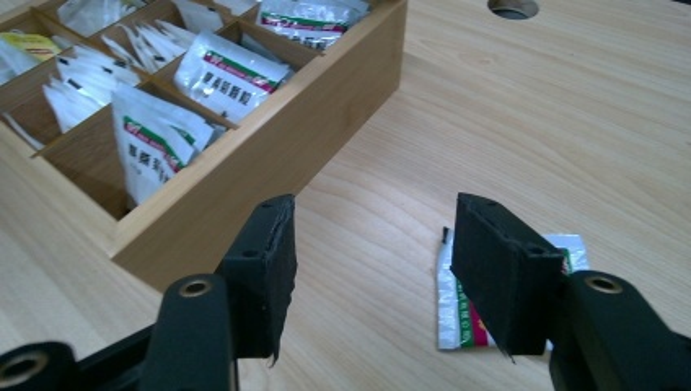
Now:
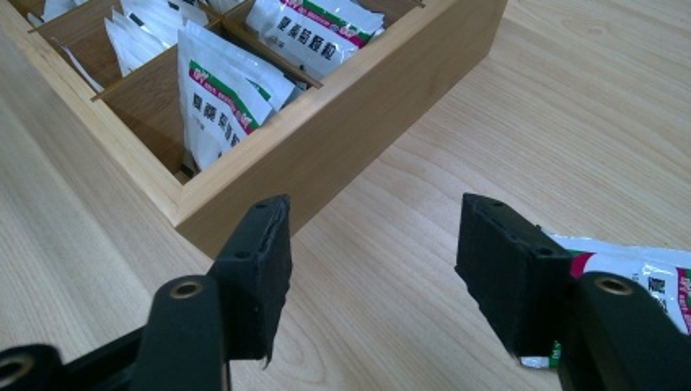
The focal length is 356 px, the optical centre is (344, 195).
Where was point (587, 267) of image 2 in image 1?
hidden
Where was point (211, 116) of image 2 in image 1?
[145, 162]
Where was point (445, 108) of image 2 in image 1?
[364, 136]
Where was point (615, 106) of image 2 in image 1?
[504, 121]
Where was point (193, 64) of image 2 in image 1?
[126, 118]
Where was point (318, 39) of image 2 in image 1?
[236, 89]
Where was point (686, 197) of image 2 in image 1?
[564, 191]
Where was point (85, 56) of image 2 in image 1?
[26, 119]
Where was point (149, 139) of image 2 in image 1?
[90, 188]
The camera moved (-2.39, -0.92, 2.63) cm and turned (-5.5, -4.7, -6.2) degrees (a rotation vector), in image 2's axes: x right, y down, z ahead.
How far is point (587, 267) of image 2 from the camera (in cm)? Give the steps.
Same point in image 1: hidden, so can't triangulate
Estimated depth: about 17.0 cm
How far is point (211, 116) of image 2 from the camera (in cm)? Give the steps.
Same point in image 1: (145, 162)
Lens distortion: small
With the camera's turn undone = (145, 162) rotated by (5.5, 4.7, 6.2) degrees = (185, 110)
Shift in x = 185 - 211 = -26 px
Pixels from centre = 185 - 344 = -159 px
Depth = (focal length * move right - pixels from centre * move ahead) / shift = (356 * (-2.39) - (-159) * 2.63) / (-26) = (-850.84 - (-418.17)) / (-26) = -432.67 / (-26) = 16.6 cm
